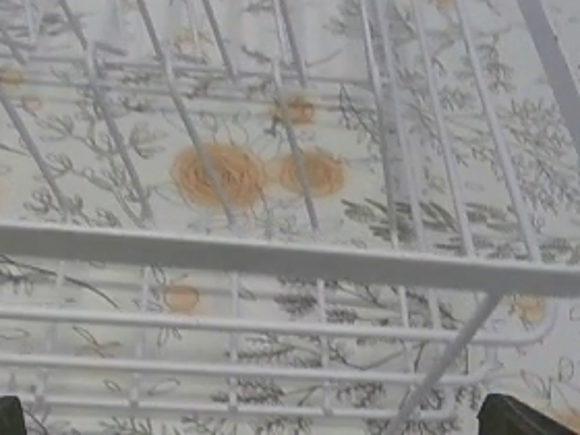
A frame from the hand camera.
What's the distance to the spot at (x=293, y=34) from the camera position, in inches? Digits only.
Answer: 16
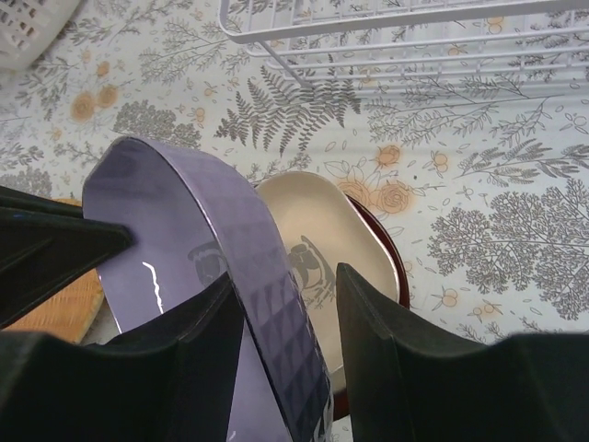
What's the distance to the spot at (x=88, y=306) from the camera position, in inches? Digits only.
Answer: 15
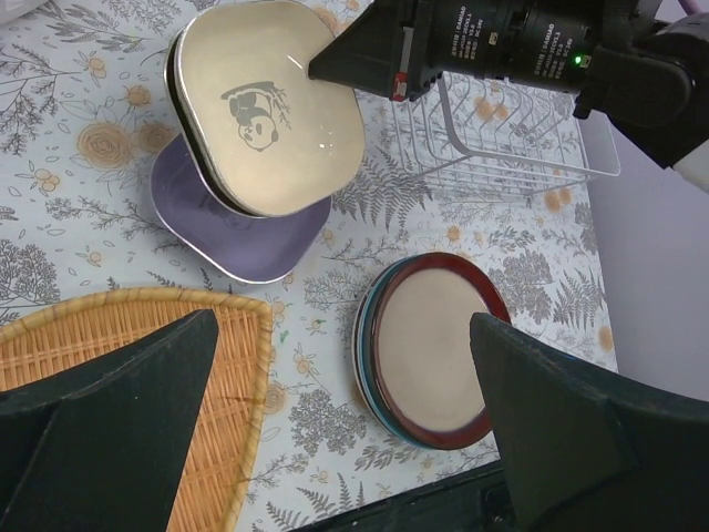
What's the distance to the spot at (x=607, y=317) from the camera position, in inches? Digits only.
Answer: 28
